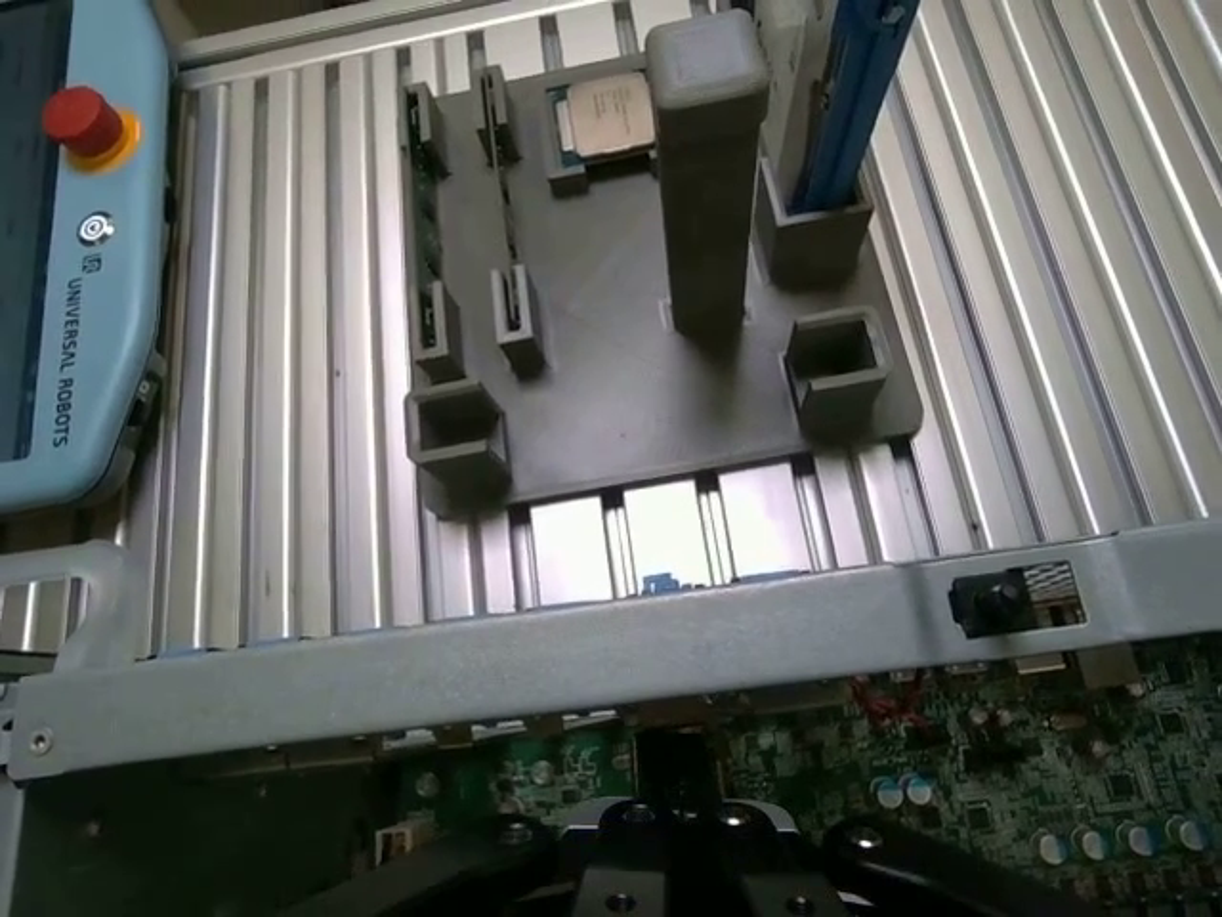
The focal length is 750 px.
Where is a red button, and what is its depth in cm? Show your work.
Position in the image: (83, 123)
Edges: (61, 143), (104, 100)
Span in the image = √((104 − 61)² + (143 − 100)²) = 61 px
Physical span ≈ 2.8 cm
Distance from the camera = focal length × physical span / span in the image = 750 × 2.8 / 61 = 34.4 cm
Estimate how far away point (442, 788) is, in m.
0.266
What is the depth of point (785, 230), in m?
0.296
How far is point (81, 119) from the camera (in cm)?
33.5
